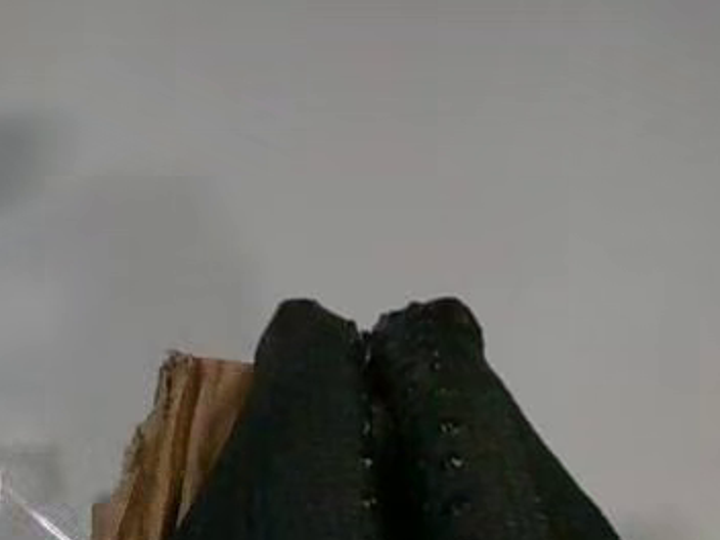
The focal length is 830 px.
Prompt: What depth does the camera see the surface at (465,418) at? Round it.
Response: The photo places the surface at (465,418) at a depth of 3 inches.

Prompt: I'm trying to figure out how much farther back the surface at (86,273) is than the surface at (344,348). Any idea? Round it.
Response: The additional distance from the camera to the surface at (86,273), beyond the surface at (344,348), is 7 inches.

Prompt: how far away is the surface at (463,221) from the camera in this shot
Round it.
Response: The surface at (463,221) has a depth from the camera of 11 inches.

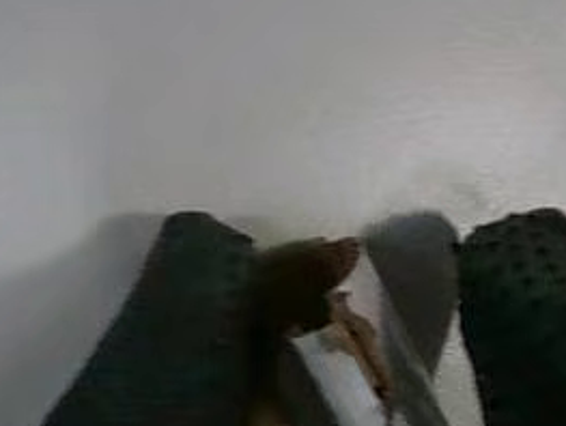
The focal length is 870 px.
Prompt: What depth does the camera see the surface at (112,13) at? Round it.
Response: The photo places the surface at (112,13) at a depth of 4 inches.

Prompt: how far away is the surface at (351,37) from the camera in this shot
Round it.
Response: The surface at (351,37) has a depth from the camera of 4 inches.

